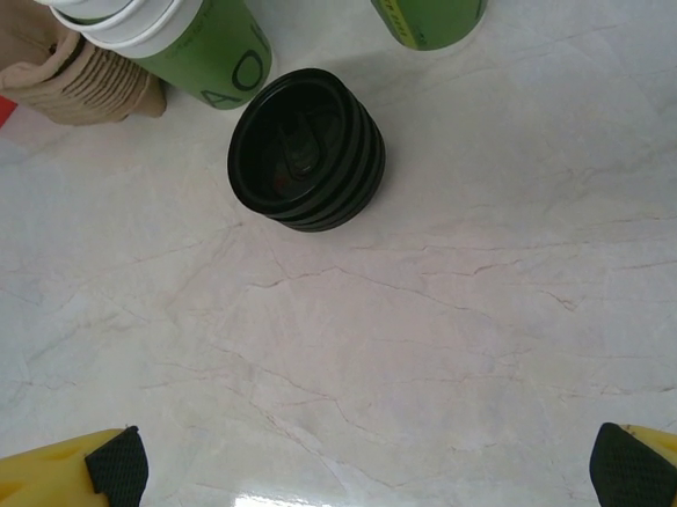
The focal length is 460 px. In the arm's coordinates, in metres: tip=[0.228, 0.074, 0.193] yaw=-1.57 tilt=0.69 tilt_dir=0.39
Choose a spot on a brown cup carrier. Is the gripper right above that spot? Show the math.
Brown cup carrier: at (50, 70)
Where the gripper would land: (462, 390)
Offset right in the picture ≈ -0.228 m
Offset up in the picture ≈ 0.195 m
Picture right, in the arm's axes = (cos(yaw), sin(yaw)) = (cos(-1.57), sin(-1.57)) = (0.001, -1.000)
Picture up, in the arm's axes = (-sin(yaw), cos(yaw)) = (1.000, 0.001)
Move = offset right × picture right + offset up × picture up = -0.228 × (0.001, -1.000) + 0.195 × (1.000, 0.001) = (0.195, 0.228) m
New position = tip + move = (0.228, 0.074) + (0.195, 0.228) = (0.423, 0.302) m
Length of the move = √(0.195² + 0.228²) = 0.300 m
Lined up (within 0.02 m)? 0.300 ≥ 0.02, so no
